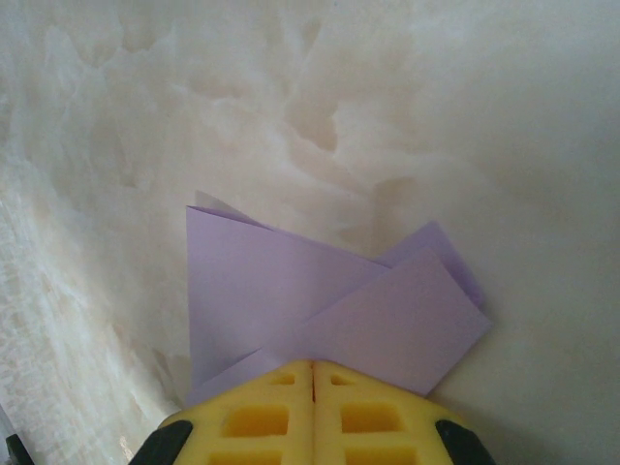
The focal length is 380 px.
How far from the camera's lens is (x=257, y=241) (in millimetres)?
96

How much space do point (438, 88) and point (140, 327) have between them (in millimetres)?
144

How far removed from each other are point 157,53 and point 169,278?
0.071 m

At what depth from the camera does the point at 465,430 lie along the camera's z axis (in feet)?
0.200

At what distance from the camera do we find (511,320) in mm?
62

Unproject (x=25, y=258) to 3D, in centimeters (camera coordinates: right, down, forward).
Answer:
(-18.8, 1.4, 25.0)

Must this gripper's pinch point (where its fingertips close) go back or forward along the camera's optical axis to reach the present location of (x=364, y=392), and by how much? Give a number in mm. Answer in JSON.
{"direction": "back", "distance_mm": 20}

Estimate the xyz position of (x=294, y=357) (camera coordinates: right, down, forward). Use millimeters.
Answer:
(-4, 30, 95)

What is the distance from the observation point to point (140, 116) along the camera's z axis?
12.1cm

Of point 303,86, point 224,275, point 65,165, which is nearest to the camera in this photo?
point 303,86

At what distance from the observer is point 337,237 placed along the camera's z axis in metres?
0.081

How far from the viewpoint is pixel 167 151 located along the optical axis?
0.116 m

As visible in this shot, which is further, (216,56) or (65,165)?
(65,165)

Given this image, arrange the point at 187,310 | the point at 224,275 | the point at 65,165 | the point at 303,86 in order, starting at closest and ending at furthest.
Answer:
the point at 303,86 → the point at 224,275 → the point at 187,310 → the point at 65,165

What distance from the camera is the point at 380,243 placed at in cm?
7.5

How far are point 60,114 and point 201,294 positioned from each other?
0.364 feet

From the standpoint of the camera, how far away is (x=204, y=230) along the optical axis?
0.362ft

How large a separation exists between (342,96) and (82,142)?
0.128 m

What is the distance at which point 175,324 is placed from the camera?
135 millimetres

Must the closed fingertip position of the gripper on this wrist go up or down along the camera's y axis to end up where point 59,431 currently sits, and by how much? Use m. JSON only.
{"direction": "down", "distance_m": 0.116}

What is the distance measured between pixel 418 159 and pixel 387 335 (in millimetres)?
36

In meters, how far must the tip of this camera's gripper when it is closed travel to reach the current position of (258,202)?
0.046

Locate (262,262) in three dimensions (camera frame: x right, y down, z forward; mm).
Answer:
(-12, 6, 96)

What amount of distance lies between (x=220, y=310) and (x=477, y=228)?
0.252 feet

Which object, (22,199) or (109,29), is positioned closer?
(109,29)

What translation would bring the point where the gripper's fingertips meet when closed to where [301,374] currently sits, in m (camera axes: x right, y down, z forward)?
(-0.002, -0.006, -0.012)
